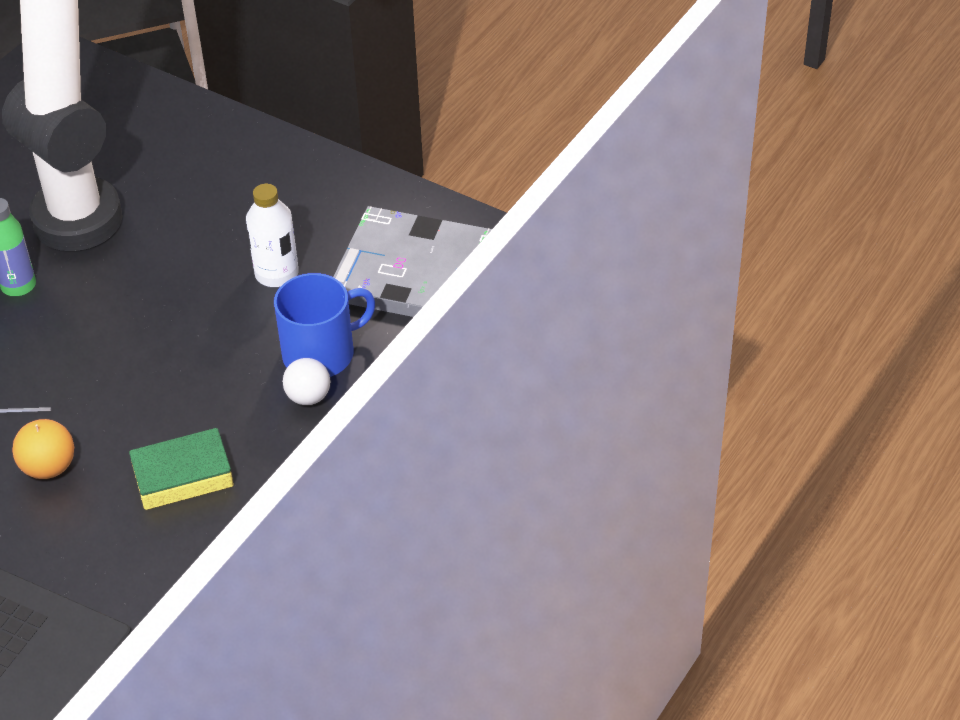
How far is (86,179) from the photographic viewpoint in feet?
8.086

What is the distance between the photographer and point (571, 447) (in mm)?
2089

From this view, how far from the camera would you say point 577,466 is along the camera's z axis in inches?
83.91

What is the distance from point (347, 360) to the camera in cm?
235.2

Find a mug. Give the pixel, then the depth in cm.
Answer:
(315, 308), 237.5 cm

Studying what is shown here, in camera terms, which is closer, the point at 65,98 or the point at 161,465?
the point at 161,465

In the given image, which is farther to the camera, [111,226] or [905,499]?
[905,499]

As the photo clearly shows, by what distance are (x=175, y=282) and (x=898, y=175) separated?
176.5cm

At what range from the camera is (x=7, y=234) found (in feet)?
7.816

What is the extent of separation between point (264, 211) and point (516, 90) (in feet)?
5.375

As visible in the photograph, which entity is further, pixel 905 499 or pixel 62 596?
pixel 905 499

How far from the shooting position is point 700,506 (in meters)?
2.654

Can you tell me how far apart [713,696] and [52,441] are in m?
1.199

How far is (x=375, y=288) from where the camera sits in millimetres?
2416

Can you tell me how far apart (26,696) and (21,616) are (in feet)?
0.342

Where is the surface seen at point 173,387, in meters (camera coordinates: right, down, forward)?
(-0.373, 0.033, 2.341)

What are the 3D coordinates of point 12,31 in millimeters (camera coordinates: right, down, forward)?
(-752, -528, 3092)

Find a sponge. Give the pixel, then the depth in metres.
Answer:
(181, 468), 2.212 metres

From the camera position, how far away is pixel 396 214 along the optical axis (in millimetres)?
2507
